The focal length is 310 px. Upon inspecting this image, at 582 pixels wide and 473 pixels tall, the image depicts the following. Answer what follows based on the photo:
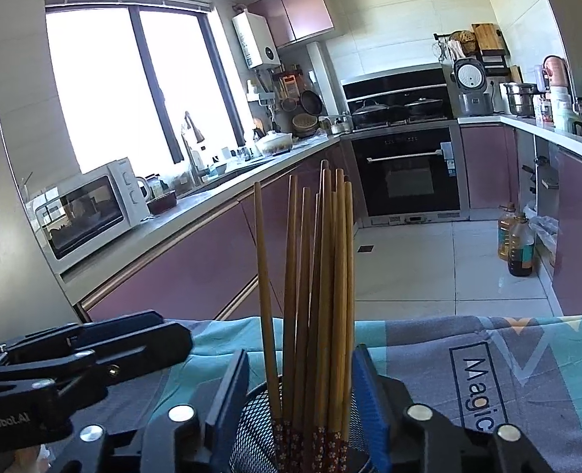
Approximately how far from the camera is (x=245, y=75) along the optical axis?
2231 mm

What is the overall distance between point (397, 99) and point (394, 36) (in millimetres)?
656

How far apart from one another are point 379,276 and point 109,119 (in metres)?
1.778

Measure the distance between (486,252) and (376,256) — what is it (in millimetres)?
737

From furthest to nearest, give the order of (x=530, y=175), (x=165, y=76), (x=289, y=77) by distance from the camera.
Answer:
(x=289, y=77) > (x=165, y=76) > (x=530, y=175)

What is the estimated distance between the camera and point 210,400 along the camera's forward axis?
80 millimetres

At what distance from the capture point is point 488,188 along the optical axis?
1934 millimetres

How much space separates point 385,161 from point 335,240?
2245 millimetres

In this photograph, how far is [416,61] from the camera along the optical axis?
2.219 m

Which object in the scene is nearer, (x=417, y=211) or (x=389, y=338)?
(x=389, y=338)

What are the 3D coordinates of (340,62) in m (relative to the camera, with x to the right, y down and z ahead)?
(0.438, -1.622, 2.499)

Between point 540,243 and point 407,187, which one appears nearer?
point 540,243

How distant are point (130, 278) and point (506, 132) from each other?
90.63 inches

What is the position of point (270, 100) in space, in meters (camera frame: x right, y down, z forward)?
(-0.169, -1.147, 2.404)

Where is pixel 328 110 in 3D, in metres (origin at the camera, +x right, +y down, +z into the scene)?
(0.339, -1.184, 2.692)

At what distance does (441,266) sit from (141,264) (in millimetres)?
1584

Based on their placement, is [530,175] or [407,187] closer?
[530,175]

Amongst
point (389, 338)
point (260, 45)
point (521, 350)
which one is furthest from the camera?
point (260, 45)

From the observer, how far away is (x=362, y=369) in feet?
0.310

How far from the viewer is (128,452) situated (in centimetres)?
5.5

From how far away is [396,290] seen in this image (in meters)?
1.598

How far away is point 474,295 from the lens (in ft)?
4.409

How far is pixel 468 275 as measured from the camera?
150.6cm
